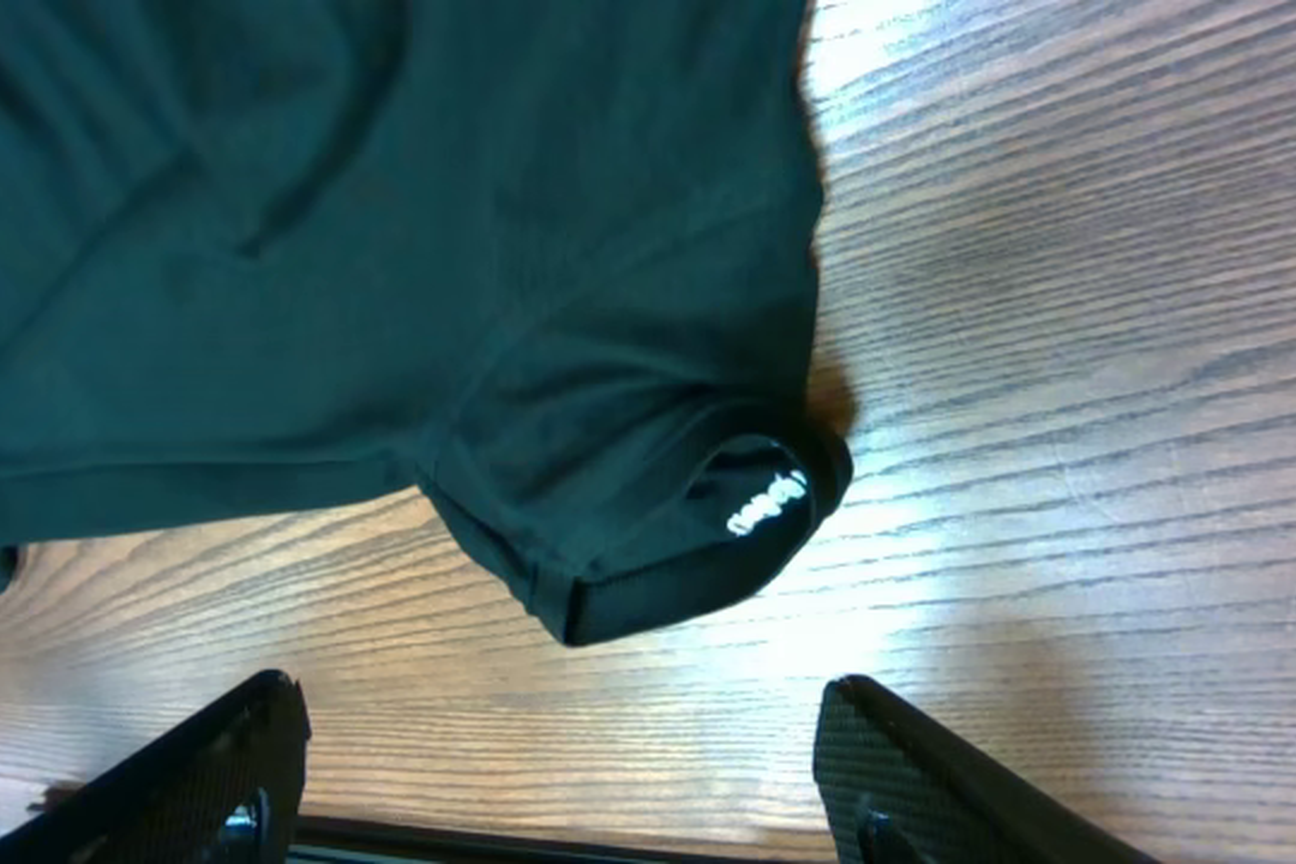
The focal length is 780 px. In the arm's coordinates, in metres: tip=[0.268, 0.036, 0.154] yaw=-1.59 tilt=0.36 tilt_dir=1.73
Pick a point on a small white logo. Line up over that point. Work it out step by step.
Small white logo: pixel (788, 488)
Where the gripper would land: (751, 307)
Offset right in the image ≈ 0.019 m
Offset up in the image ≈ -0.050 m
Image right, in the arm's axes = (cos(yaw), sin(yaw)) = (cos(-1.59), sin(-1.59)) = (-0.019, -1.000)
Image up, in the arm's axes = (-sin(yaw), cos(yaw)) = (1.000, -0.019)
Move = offset right × image right + offset up × image up = 0.019 × (-0.019, -1.000) + (-0.050) × (1.000, -0.019) = (-0.050, -0.018) m
Goal = tip + move = (0.268, 0.036) + (-0.050, -0.018) = (0.218, 0.018) m
Distance to move = √((-0.050)² + (-0.018)²) = 0.053 m
Lined up already (within 0.02 m)? 0.053 ≥ 0.02, so no
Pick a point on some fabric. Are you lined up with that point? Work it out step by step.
Fabric: pixel (265, 255)
Where the gripper would land: (751, 307)
Offset right in the image ≈ -0.172 m
Offset up in the image ≈ -0.001 m
Image right, in the arm's axes = (cos(yaw), sin(yaw)) = (cos(-1.59), sin(-1.59)) = (-0.019, -1.000)
Image up, in the arm's axes = (-sin(yaw), cos(yaw)) = (1.000, -0.019)
Move = offset right × image right + offset up × image up = -0.172 × (-0.019, -1.000) + (-0.001) × (1.000, -0.019) = (0.002, 0.172) m
Goal = tip + move = (0.268, 0.036) + (0.002, 0.172) = (0.270, 0.208) m
Distance to move = √(0.002² + 0.172²) = 0.172 m
Lined up (within 0.02 m)? 0.172 ≥ 0.02, so no
